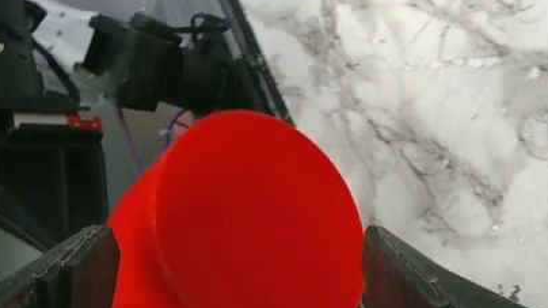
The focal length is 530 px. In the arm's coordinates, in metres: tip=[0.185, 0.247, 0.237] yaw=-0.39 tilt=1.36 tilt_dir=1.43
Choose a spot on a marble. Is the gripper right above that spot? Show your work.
Marble: pixel (465, 6)
Where the gripper would land: (319, 251)
Gap right in the image ≈ -0.020 m (as if seen from straight overhead; perspective puts the point's pixel right of the landing spot)
Gap up in the image ≈ 0.201 m
Image right, in the arm's axes = (cos(yaw), sin(yaw)) = (cos(-0.39), sin(-0.39)) = (0.925, -0.380)
Image up, in the arm's axes = (-sin(yaw), cos(yaw)) = (0.380, 0.925)
Move = gap right · image right + gap up · image up = -0.020 · (0.925, -0.380) + 0.201 · (0.380, 0.925) = (0.058, 0.194) m
New position = tip + move = (0.185, 0.247) + (0.058, 0.194) = (0.243, 0.441) m
Length of the move = √(0.058² + 0.194²) = 0.202 m
Lined up (within 0.02 m)? 0.202 ≥ 0.02, so no
